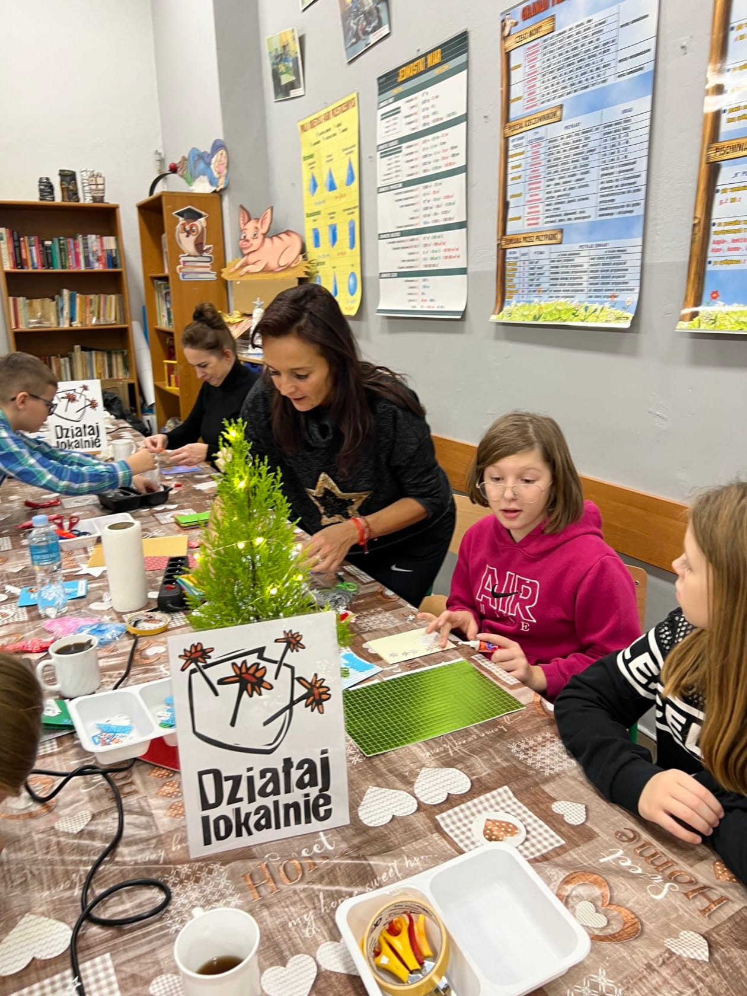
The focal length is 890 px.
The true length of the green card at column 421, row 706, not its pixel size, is 0.9 feet.
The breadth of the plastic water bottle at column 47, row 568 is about 0.2 feet.
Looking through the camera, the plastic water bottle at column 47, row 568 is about 6.7 feet away.
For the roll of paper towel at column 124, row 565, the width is 0.3 feet.
